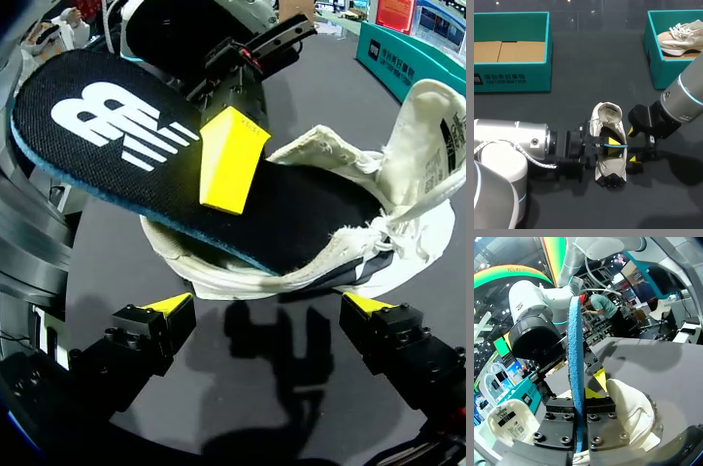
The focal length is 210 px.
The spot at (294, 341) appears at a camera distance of 6.4 inches.
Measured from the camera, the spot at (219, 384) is 6.3 inches away.
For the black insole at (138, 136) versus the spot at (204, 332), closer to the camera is the black insole at (138, 136).
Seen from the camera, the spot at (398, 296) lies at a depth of 6.0 inches.
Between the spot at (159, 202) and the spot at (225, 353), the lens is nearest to the spot at (159, 202).
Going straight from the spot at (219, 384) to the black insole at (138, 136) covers 8.1 inches.
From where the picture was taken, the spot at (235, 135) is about 3.0 inches away.
